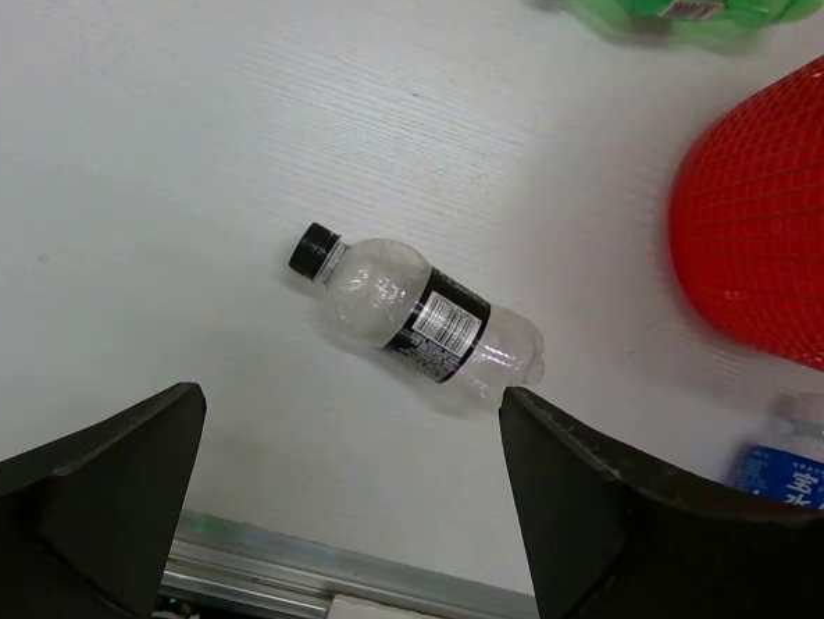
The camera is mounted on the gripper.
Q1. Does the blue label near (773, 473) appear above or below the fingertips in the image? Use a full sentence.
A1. The blue label near (773, 473) appears below the fingertips in the image.

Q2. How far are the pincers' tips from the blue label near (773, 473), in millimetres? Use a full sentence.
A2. The distance from the fingertips to the blue label near (773, 473) is 355 millimetres.

